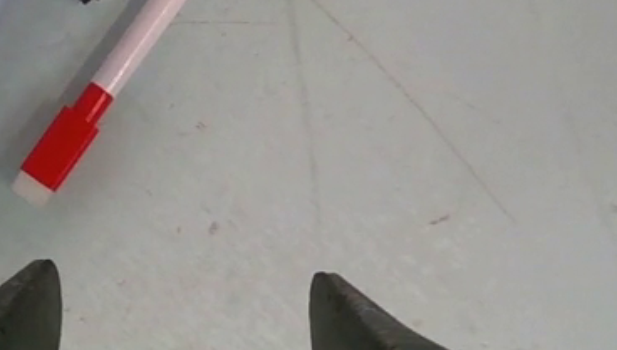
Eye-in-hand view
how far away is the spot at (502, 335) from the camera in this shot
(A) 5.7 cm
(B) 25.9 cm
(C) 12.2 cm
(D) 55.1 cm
(B) 25.9 cm
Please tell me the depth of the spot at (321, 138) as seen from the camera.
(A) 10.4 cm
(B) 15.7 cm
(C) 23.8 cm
(C) 23.8 cm
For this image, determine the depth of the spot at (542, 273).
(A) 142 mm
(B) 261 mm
(B) 261 mm
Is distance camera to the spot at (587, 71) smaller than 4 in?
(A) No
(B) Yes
(A) No
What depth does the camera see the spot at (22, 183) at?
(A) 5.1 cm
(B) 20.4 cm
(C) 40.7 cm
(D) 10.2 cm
(B) 20.4 cm
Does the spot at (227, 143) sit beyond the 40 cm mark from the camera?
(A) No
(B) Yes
(A) No
